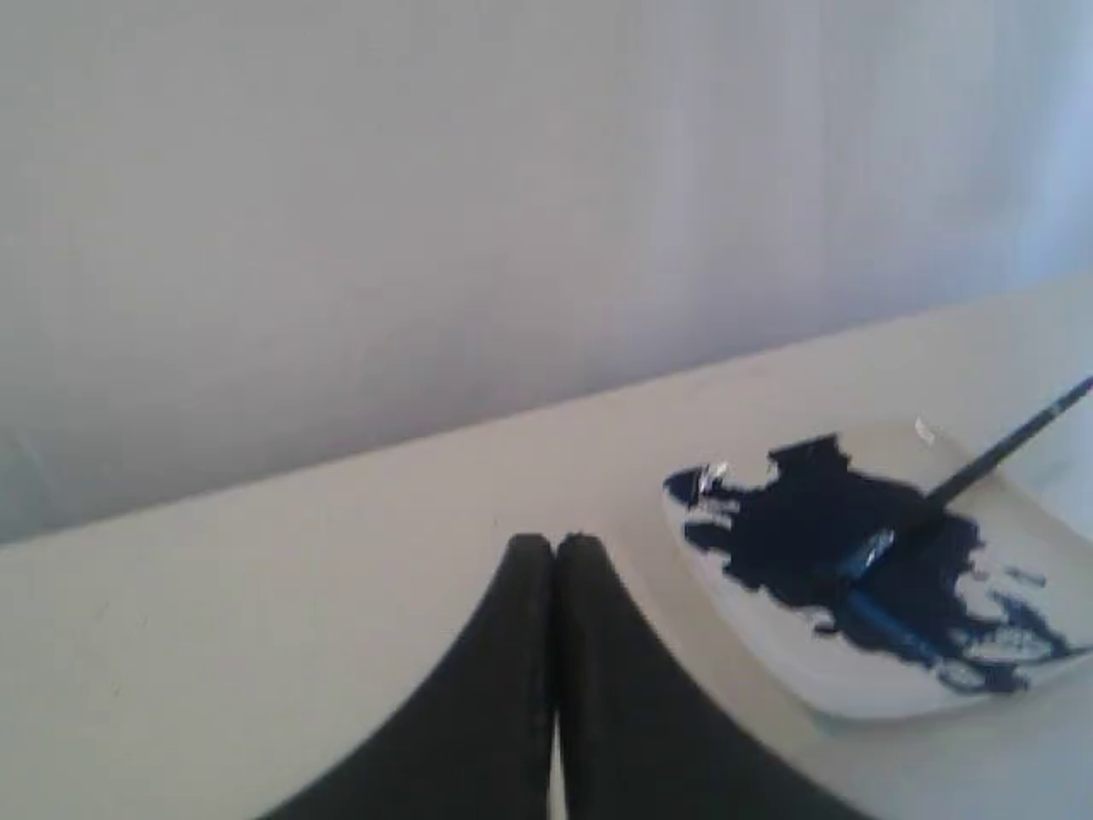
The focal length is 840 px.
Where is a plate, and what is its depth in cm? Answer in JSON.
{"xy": [803, 672], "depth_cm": 46.9}
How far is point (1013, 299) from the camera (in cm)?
87.4
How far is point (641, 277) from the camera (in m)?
0.753
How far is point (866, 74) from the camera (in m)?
0.722
